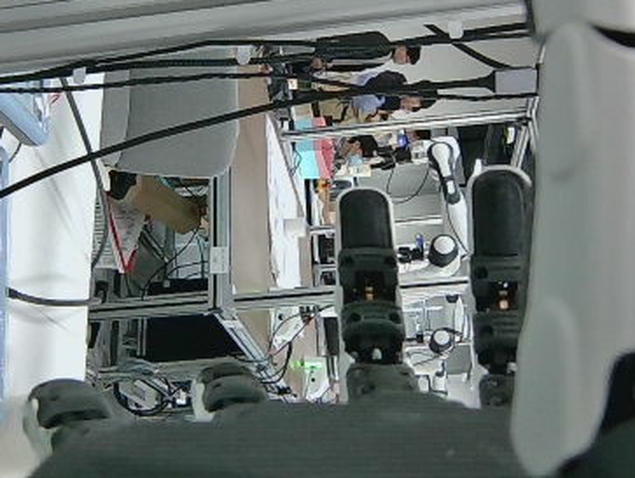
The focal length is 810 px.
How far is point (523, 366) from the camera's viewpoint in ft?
0.29

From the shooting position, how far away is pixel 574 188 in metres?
0.08

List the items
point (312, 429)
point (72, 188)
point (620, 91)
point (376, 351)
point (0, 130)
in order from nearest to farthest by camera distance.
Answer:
point (620, 91), point (312, 429), point (376, 351), point (0, 130), point (72, 188)

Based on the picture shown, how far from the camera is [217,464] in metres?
0.09

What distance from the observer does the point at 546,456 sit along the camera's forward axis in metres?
0.08

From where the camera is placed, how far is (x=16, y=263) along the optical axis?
0.95 meters

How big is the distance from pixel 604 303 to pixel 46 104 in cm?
84.1

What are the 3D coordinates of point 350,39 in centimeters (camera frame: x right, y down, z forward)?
(2.1, -12.5, 50.3)

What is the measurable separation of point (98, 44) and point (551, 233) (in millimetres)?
452

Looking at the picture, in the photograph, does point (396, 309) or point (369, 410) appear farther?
point (396, 309)

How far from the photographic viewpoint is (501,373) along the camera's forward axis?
20.8cm

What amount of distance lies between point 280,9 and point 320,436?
40.9cm

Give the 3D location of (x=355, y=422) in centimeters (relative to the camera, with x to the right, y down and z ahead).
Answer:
(0.5, 2.3, 10.6)

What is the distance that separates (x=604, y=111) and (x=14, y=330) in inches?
37.29

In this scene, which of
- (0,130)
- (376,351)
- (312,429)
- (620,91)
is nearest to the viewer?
(620,91)

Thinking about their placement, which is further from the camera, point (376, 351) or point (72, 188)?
point (72, 188)

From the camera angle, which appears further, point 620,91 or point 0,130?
point 0,130

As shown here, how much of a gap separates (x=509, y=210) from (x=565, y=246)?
0.472ft

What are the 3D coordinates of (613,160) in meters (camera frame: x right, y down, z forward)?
(0.029, -0.008, 0.080)

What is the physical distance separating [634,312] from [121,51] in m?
0.46

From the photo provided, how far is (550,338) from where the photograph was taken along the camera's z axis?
3.26 inches

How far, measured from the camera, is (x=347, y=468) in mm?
93

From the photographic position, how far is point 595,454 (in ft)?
0.26
